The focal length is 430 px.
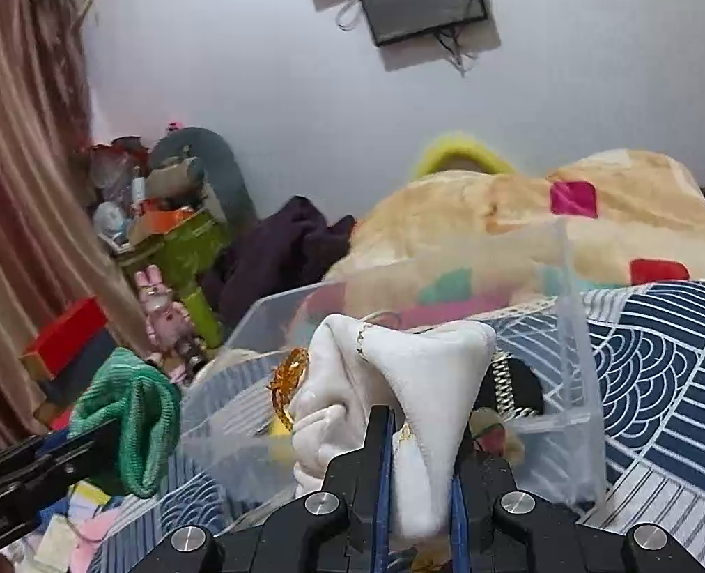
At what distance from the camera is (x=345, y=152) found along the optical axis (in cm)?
165.2

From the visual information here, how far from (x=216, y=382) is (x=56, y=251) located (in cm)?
175.8

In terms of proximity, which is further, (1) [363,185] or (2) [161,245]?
(1) [363,185]

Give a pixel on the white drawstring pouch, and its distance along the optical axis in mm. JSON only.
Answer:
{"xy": [416, 383], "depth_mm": 100}

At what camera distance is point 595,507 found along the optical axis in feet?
0.542

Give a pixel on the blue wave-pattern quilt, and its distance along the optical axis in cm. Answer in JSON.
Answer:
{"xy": [703, 383], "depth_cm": 17.1}

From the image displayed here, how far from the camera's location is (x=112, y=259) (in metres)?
1.730

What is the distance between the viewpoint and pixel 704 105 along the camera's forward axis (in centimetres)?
103.4

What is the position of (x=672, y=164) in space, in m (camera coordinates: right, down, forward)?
(0.593, -0.247, 0.628)

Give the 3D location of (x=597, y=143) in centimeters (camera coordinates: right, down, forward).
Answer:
(84.2, -52.6, 128.7)

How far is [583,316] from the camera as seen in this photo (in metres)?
0.176

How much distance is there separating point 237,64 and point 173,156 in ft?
1.608

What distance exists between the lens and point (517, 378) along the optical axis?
0.231m

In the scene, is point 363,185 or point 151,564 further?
point 363,185

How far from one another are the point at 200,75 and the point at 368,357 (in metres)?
1.947

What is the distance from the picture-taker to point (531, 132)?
136.3cm

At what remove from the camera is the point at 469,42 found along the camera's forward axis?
1.274 m

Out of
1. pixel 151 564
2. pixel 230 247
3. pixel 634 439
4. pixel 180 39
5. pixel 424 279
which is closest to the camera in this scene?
pixel 151 564

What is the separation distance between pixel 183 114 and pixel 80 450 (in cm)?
197.0

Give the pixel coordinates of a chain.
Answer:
[504, 384]
